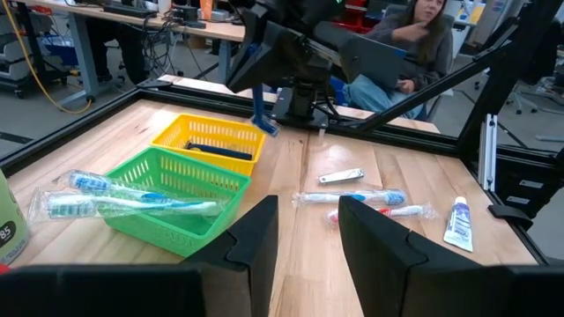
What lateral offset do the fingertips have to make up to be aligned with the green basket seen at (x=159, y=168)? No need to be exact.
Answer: From here, 7 inches to the left.
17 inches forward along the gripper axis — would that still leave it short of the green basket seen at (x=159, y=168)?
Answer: No
